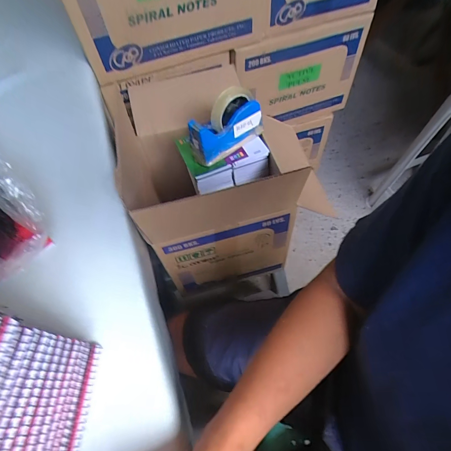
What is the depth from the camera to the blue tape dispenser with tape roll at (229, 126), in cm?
62.5
